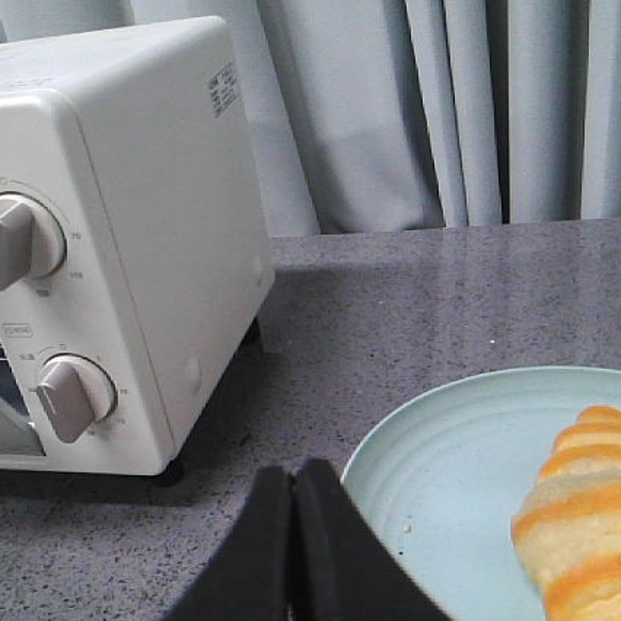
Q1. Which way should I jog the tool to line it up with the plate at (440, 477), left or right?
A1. Right.

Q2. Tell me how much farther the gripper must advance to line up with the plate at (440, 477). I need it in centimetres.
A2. 19.9 cm.

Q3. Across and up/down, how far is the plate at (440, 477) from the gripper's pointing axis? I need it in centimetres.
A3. 7.1 cm to the right, 12.0 cm down.

